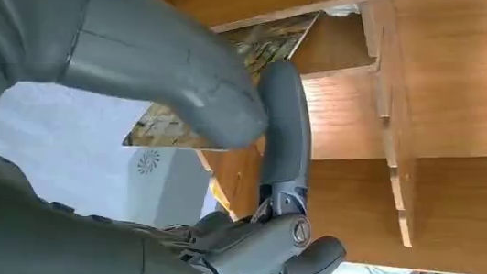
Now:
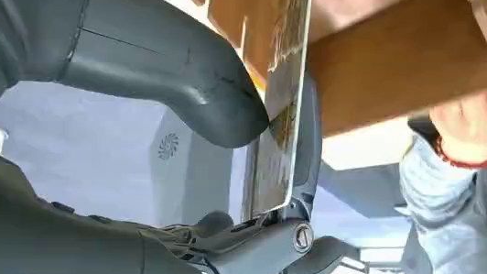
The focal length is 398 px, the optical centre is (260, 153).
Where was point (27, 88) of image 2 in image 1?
hidden
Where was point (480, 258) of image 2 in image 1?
out of view
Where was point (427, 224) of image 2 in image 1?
out of view
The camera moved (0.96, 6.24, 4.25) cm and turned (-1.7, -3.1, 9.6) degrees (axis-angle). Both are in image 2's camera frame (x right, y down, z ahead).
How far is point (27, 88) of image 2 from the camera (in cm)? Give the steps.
In image 1: hidden, so can't triangulate
Depth ~ 202.8 cm
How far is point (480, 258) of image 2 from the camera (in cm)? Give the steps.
In image 1: out of view, so can't triangulate
Depth ~ 58.3 cm
